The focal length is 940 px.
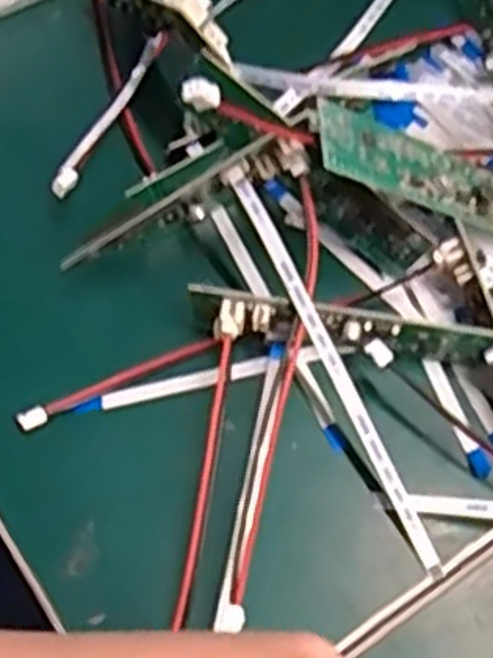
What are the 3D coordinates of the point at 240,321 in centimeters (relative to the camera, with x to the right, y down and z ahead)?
(-0.2, -0.2, 25.7)

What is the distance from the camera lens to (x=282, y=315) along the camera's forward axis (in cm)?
25.8

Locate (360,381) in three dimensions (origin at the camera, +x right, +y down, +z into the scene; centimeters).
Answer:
(3.3, 1.5, 26.7)

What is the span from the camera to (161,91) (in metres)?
0.309

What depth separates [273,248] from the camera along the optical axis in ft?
0.825

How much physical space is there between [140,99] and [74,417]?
107mm

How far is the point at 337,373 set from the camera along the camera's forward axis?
249 mm

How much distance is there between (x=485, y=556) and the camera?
0.806 ft

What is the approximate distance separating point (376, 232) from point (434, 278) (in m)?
0.022

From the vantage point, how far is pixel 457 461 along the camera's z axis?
10.17 inches

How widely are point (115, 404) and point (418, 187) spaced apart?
0.105 meters

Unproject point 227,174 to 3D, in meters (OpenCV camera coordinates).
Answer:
(-0.005, -0.041, 0.250)

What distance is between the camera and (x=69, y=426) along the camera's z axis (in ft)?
0.877

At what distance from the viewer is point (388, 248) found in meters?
0.273

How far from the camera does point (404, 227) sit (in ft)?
0.866

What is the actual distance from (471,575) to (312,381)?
68mm

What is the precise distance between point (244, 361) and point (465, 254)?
0.069m
